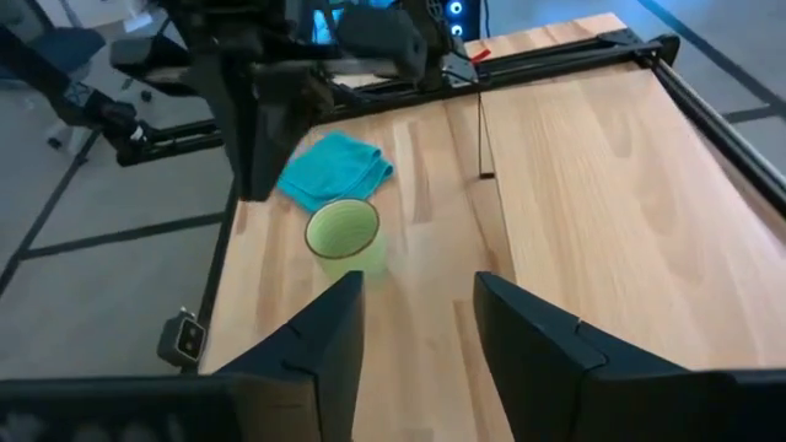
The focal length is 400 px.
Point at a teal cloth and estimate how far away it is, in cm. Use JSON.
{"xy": [342, 170], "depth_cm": 65.1}
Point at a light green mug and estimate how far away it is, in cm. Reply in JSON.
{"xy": [345, 238], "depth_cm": 48.5}
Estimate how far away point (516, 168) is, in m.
0.404
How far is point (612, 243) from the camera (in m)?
0.331
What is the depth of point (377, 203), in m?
0.612
